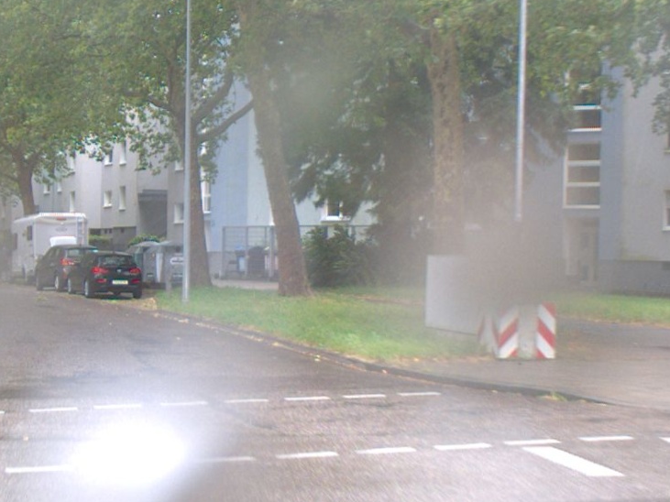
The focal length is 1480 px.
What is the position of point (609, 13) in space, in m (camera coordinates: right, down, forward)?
(4.22, -3.49, 23.15)

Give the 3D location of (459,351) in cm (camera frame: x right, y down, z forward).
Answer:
(165, 128, 1994)

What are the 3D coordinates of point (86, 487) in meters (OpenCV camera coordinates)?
(-1.61, 1.47, 9.52)

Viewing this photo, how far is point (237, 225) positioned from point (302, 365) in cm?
5199

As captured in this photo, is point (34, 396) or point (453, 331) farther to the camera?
point (453, 331)

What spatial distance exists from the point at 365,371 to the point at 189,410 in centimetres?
464

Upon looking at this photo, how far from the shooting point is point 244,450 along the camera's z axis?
11.6 metres

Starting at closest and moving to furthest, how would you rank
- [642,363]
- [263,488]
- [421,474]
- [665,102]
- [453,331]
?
1. [263,488]
2. [421,474]
3. [642,363]
4. [453,331]
5. [665,102]

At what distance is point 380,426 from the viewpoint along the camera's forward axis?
44.0 feet

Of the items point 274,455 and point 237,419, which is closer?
point 274,455

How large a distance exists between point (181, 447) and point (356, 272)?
37396 mm

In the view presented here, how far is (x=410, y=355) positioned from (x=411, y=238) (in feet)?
105

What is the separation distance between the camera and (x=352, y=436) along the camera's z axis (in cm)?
1243

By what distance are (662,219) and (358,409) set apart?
43271 millimetres

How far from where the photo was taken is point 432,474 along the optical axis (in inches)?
403

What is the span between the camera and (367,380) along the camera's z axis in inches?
681

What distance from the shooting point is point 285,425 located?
13230 mm

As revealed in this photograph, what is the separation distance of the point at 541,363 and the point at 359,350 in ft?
8.13

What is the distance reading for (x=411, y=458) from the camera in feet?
36.3

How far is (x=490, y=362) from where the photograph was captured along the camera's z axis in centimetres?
1957

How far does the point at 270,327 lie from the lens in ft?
84.9

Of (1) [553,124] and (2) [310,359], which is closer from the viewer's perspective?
(2) [310,359]

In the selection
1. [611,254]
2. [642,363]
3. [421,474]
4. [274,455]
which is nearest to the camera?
[421,474]
